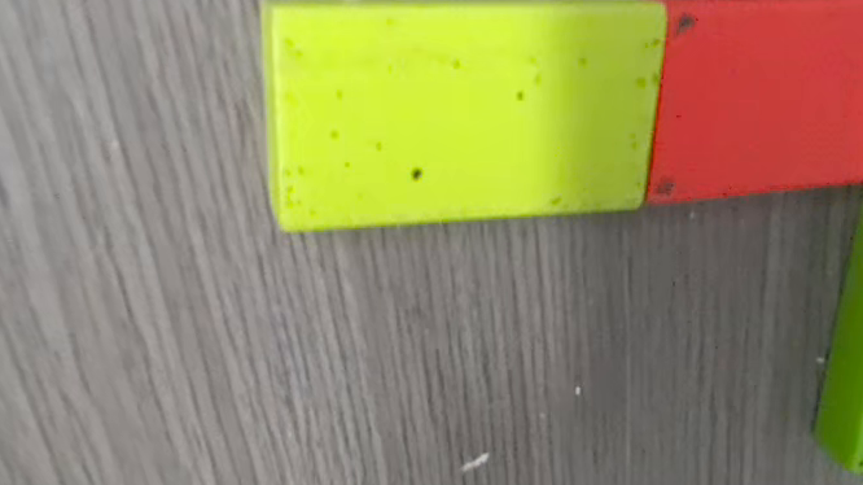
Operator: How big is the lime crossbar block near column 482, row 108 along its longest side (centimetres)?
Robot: 6.0 centimetres
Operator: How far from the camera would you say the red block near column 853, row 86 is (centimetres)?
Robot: 14.6 centimetres
